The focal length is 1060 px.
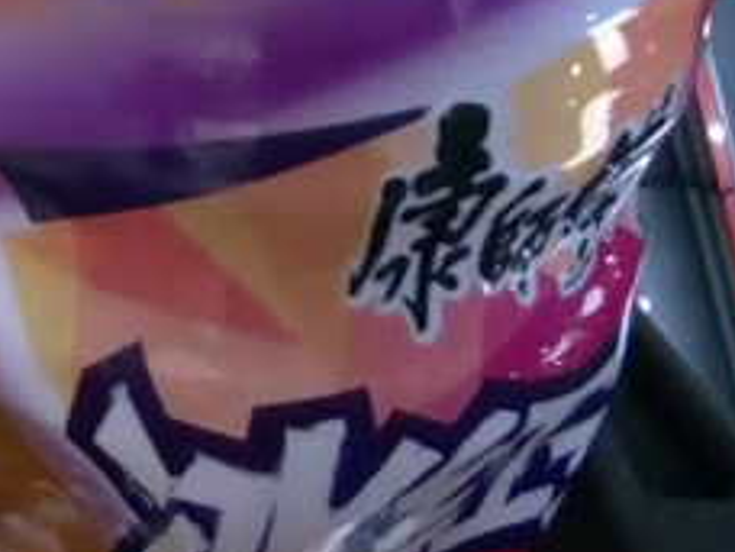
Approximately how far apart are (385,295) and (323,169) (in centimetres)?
1.0

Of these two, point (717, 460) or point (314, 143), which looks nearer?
point (314, 143)

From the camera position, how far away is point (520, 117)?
0.221 feet

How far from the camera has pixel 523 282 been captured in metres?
0.075

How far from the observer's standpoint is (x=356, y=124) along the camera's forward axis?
0.064m

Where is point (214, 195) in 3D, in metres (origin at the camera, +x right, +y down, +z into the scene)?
(-0.010, -0.005, 0.065)

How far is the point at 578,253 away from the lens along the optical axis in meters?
0.076

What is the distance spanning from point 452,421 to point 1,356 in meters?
0.032

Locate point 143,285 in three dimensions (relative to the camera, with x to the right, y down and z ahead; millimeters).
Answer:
(-15, 1, 68)

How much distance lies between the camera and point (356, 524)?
0.261ft

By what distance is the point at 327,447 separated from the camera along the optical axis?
75 mm

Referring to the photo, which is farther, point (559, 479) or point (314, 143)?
point (559, 479)

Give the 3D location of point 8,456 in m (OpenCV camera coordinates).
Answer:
(-0.028, 0.014, 0.078)

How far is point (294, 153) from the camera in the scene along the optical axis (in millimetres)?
64

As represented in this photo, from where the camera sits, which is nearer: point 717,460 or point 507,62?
point 507,62

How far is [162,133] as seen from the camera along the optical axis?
63mm

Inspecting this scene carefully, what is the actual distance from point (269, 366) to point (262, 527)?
1.4cm

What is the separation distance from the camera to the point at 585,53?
2.65 inches

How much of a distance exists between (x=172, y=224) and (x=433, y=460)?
0.027m

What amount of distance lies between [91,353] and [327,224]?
1.9 cm

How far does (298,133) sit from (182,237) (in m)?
0.010
